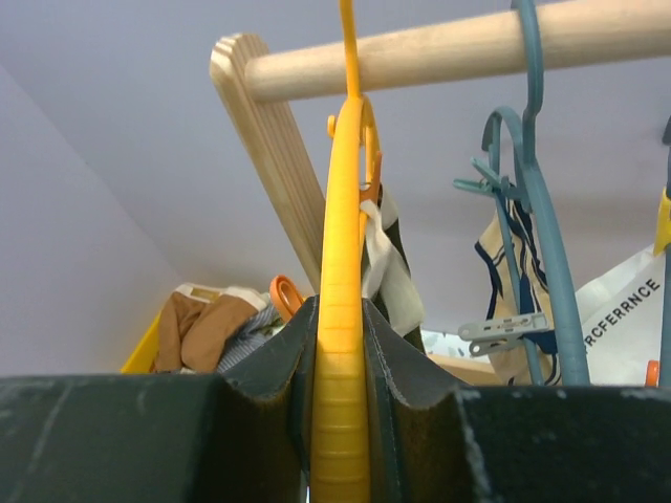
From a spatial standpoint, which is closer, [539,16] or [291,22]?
[539,16]

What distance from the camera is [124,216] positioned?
32.71 inches

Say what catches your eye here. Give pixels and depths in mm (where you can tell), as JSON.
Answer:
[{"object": "grey clip", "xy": [503, 333], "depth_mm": 262}, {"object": "blue hanger", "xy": [540, 220]}, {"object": "yellow hanger", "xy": [341, 210]}]

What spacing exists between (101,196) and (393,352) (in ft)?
2.78

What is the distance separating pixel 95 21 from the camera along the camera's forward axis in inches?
20.49

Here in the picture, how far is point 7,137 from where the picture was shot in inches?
25.29

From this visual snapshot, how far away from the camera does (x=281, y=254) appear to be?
0.75 meters

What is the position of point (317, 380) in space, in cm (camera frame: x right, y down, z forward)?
(-0.6, 2.8, 9.5)

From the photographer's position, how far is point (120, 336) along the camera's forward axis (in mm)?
840

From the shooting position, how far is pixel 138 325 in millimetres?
880

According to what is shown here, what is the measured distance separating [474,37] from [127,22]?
1.634 ft

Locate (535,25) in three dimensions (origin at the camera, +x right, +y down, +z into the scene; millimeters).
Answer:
(78, -95, 167)

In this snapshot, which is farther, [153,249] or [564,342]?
[153,249]

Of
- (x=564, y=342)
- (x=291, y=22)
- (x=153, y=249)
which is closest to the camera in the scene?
(x=564, y=342)

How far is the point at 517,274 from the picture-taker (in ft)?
0.97

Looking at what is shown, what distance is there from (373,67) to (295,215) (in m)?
0.14

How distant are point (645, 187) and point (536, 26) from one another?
328 mm

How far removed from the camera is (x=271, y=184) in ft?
0.96
